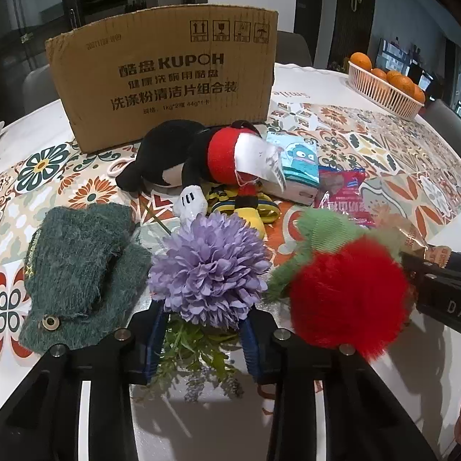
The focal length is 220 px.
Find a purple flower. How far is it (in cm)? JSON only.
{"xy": [207, 279], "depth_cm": 9.0}
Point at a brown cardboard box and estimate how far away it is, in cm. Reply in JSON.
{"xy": [126, 73], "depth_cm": 15.9}
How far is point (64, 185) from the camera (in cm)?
20.5
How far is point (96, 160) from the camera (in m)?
0.223
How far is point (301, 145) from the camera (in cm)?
17.8
